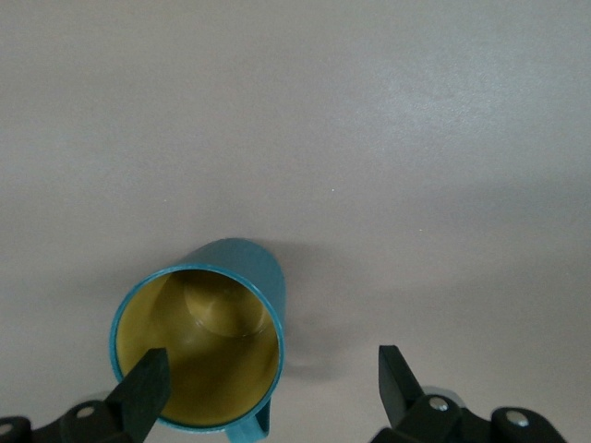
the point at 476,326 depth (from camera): 25.7 centimetres
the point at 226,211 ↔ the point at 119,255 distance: 8.4 centimetres
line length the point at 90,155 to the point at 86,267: 8.0 centimetres
